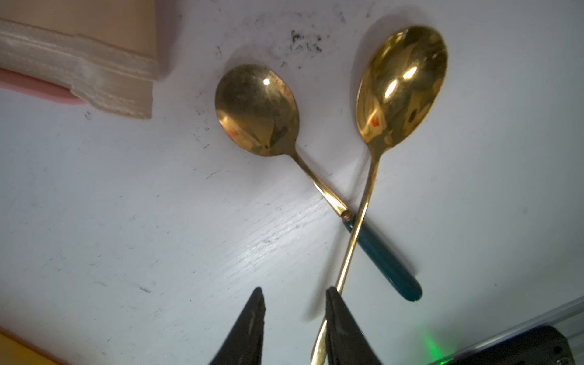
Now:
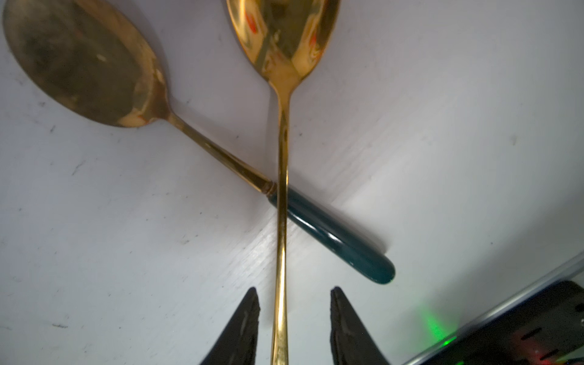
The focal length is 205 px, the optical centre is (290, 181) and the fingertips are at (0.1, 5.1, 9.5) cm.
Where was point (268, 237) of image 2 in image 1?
[329, 248]
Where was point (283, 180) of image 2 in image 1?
[361, 211]
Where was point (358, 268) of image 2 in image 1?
[395, 285]
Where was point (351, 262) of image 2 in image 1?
[391, 279]
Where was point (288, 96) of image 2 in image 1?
[379, 155]
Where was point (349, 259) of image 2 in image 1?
[390, 277]
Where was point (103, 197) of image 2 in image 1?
[221, 198]
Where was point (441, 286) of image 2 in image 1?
[449, 312]
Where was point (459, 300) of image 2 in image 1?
[460, 327]
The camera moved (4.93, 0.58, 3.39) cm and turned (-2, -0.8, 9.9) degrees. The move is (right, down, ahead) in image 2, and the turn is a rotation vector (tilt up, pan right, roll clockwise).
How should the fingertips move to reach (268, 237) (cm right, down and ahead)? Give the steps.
In image 1: (329, 248)
Lens distortion: small
Corrected for the turn = (329, 248) rotated by (2, 0.8, -9.9) degrees = (342, 233)
Disparity in x = 342 - 268 = 74 px
Pixels from centre = 342 - 290 = 52 px
Depth = (focal length * move right - pixels from centre * move ahead) / disparity = (205 * 4.93 - 52 * 3.39) / 74 = (1010.65 - 176.28) / 74 = 834.37 / 74 = 11.3 cm
Right of the camera ~ -1.2 cm
Down from the camera ~ 2.9 cm
From the fingertips = (right, down, depth) - fingertips = (-1.2, 2.9, 11.3) - (0.1, 5.1, 9.5) = (-1.3, -2.2, 1.8) cm
If I closed now, would that point be between the fingertips? no
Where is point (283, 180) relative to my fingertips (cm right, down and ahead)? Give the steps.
In image 1: (361, 211)
Lens distortion: small
Corrected for the turn = (361, 211) rotated by (2, 0.8, -9.9) degrees = (367, 191)
Disparity in x = 367 - 283 = 84 px
Pixels from centre = 367 - 290 = 77 px
Depth = (focal length * move right - pixels from centre * move ahead) / disparity = (205 * 4.93 - 77 * 3.39) / 84 = (1010.65 - 261.03) / 84 = 749.62 / 84 = 8.9 cm
Right of the camera = (x - centre x) * depth / focal length = (283 - 290) * 8.9 / 205 = -0.3 cm
Down from the camera = (y - centre y) * depth / focal length = (180 - 181) * 8.9 / 205 = 0.0 cm
From the fingertips = (right, down, depth) - fingertips = (-0.3, 0.0, 8.9) - (0.1, 5.1, 9.5) = (-0.4, -5.1, -0.6) cm
If I closed now, would that point be between the fingertips? no
